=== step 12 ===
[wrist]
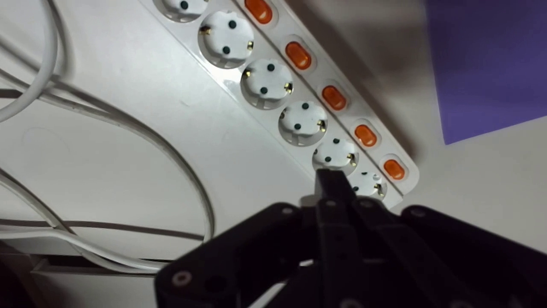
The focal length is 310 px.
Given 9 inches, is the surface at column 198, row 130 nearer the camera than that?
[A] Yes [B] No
[B]
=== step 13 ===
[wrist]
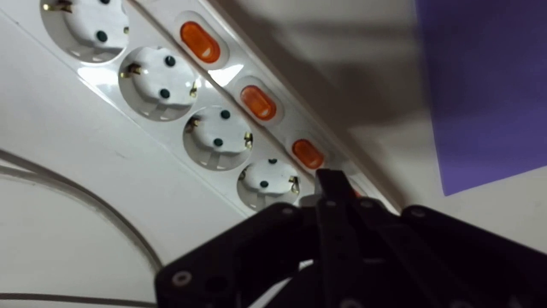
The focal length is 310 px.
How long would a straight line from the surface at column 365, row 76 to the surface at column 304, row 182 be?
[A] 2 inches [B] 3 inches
[B]
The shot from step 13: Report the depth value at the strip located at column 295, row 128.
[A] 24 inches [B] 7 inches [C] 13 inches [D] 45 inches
[B]
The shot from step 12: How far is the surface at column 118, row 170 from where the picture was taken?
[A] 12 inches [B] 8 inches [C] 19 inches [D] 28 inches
[A]
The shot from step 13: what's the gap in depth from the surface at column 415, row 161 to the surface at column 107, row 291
2 inches
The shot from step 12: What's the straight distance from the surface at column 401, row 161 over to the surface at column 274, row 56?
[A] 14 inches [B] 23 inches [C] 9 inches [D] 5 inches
[D]
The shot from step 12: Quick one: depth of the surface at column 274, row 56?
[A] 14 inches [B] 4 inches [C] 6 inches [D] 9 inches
[D]
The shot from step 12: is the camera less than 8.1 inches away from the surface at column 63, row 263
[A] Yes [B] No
[B]
